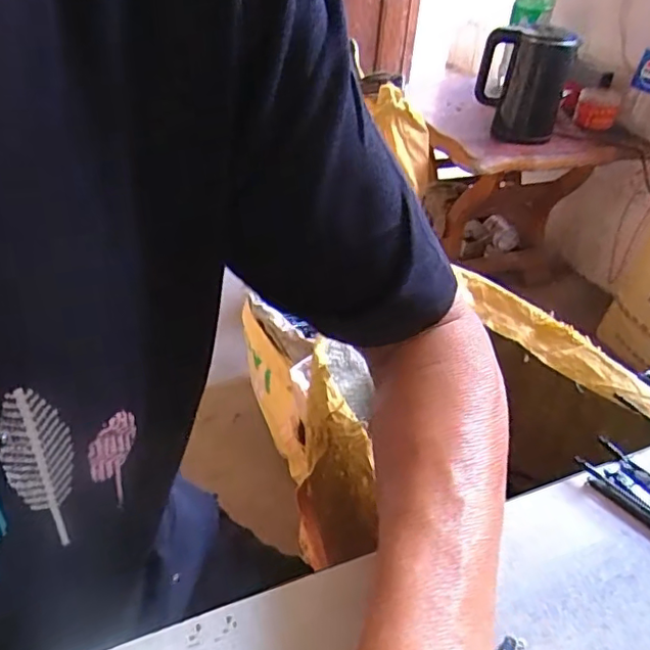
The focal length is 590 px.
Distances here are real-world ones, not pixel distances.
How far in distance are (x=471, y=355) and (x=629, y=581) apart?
0.422 ft

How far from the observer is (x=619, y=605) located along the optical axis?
10.57 inches

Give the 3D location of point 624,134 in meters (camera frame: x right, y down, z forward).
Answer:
(0.821, -0.521, 1.624)

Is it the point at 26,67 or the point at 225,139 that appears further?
the point at 225,139

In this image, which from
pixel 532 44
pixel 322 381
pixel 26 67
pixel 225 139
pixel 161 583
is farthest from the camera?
pixel 532 44

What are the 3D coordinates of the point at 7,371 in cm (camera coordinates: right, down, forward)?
(-10.3, 1.5, 19.3)

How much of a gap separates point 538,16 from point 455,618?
186.1cm

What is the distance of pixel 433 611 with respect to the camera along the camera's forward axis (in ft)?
0.668

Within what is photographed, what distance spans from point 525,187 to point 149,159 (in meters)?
1.881

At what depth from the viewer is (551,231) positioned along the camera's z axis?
2.086m

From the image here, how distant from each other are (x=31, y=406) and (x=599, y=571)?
0.259m

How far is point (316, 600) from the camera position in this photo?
0.259 metres

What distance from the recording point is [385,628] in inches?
7.80

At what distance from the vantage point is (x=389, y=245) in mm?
265

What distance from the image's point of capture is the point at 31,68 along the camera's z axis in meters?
0.171

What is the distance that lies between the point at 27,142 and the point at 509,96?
4.927 feet

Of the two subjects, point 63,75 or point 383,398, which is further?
point 383,398

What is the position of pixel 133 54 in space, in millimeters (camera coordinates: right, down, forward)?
(-61, -86, 190)

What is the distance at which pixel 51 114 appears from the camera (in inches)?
7.05

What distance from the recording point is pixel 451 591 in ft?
0.690

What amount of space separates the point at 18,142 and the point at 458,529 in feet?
0.662

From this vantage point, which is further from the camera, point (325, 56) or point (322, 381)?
point (322, 381)

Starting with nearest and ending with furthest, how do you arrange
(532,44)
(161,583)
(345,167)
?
(345,167) → (161,583) → (532,44)
